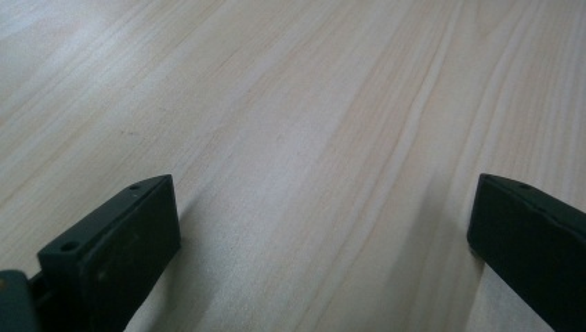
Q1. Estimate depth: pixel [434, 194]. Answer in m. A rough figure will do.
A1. 0.11 m

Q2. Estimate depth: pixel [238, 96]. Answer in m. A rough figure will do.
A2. 0.12 m

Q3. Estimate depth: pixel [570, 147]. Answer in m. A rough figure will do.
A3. 0.11 m

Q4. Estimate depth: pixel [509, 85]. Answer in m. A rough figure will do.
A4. 0.12 m

